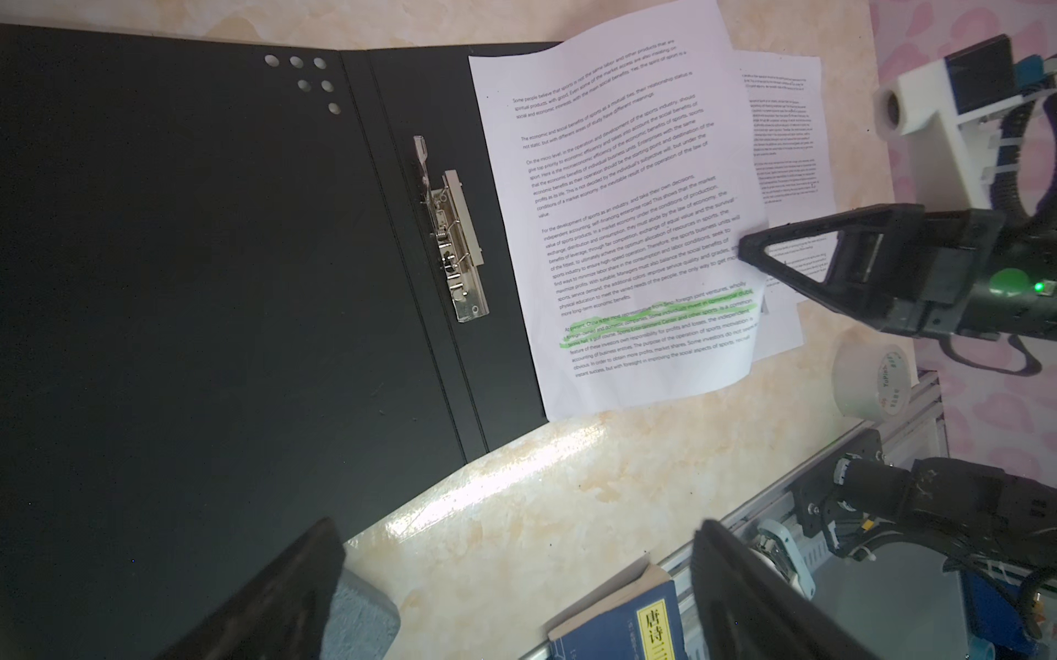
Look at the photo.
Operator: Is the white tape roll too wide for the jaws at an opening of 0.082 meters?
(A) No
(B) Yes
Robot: (B)
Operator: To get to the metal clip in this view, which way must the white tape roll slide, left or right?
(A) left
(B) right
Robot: (A)
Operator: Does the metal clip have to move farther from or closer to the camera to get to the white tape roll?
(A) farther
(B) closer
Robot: (A)
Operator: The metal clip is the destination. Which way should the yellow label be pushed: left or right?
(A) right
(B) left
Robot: (B)
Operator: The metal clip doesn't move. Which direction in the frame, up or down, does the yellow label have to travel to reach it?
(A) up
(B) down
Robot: (A)
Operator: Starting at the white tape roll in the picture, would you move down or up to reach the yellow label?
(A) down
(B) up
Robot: (A)
